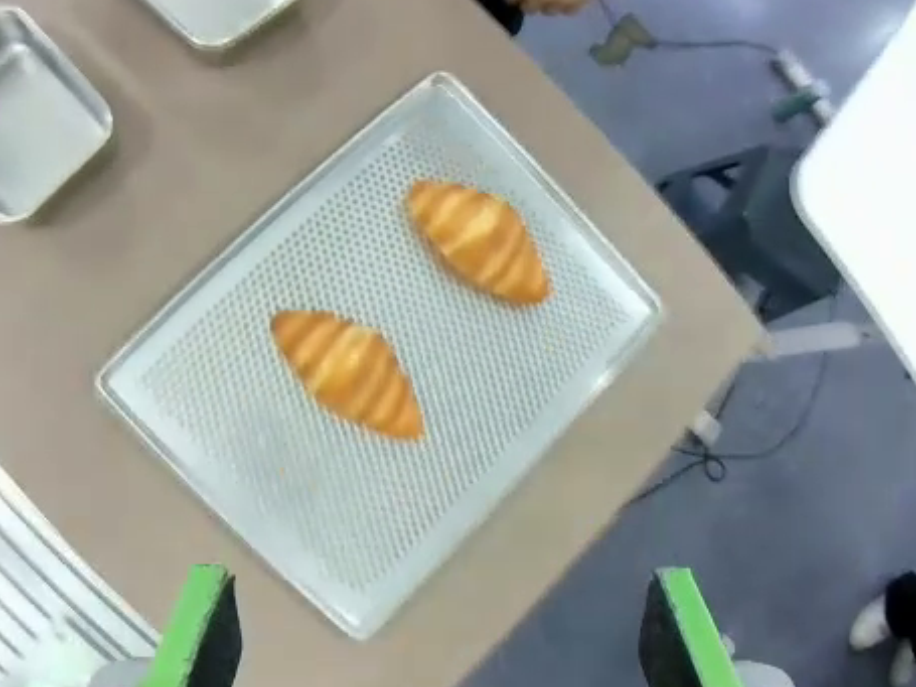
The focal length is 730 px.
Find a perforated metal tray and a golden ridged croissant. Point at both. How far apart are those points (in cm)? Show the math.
Perforated metal tray: at (353, 514), depth ≈ 58.6 cm
Golden ridged croissant: at (345, 363), depth ≈ 54.6 cm
Gap across the image ≈ 12.3 cm
Depth gap = 58.6 - 54.6 = 4.0 cm
Straight-line distance = √(gap across the image² + depth gap²) = √(12.3² + 4.0²) = 12.9 cm
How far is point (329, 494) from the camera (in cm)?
58.2
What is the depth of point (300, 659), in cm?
57.1
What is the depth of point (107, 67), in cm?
55.7
